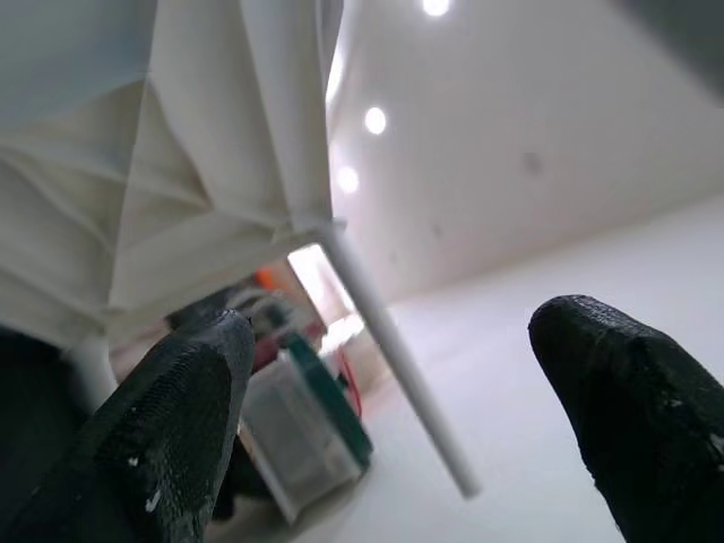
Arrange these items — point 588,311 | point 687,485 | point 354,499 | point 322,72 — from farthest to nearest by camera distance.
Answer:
point 354,499 > point 322,72 > point 588,311 > point 687,485

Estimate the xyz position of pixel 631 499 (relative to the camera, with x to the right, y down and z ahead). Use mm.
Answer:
(43, 36, 72)

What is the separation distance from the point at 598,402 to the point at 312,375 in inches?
35.55

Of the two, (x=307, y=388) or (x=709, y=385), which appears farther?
(x=307, y=388)

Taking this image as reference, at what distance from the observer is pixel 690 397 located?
0.203 ft

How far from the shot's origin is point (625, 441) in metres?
0.072

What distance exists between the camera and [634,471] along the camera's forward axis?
0.232 ft

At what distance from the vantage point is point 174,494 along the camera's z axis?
2.55 inches

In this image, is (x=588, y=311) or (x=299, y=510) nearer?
(x=588, y=311)

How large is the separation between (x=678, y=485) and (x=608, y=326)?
0.081 feet

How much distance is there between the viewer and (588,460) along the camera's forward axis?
8.3 cm

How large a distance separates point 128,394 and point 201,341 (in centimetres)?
1.5

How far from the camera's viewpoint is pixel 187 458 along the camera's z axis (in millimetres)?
68

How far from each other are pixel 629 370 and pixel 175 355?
0.070 metres

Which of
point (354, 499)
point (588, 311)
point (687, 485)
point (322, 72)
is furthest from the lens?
point (354, 499)

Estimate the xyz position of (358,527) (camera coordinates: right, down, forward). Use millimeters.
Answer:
(-4, 445, 785)

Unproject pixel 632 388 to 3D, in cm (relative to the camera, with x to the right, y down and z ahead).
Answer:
(4.1, 1.8, 6.8)

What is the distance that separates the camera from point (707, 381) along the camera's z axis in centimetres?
6.5

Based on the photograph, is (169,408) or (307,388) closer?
(169,408)

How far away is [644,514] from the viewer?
0.069m

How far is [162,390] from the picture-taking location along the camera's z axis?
0.217 ft

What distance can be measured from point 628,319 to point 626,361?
1.1 cm
